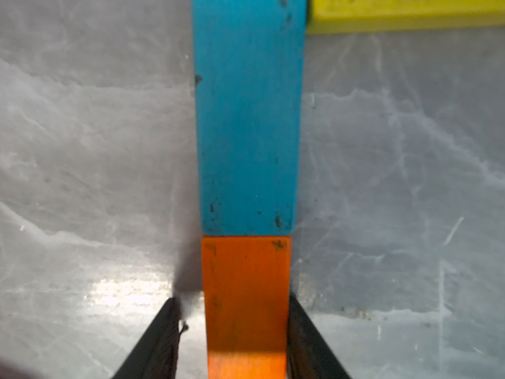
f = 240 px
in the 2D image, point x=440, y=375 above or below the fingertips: below
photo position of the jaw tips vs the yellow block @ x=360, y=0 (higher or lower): lower
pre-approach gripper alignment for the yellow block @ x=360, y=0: 1.3 in right, 3.9 in up
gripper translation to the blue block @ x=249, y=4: 0.2 in right, 3.8 in up, 0.4 in forward
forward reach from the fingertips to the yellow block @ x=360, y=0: 0.4 in
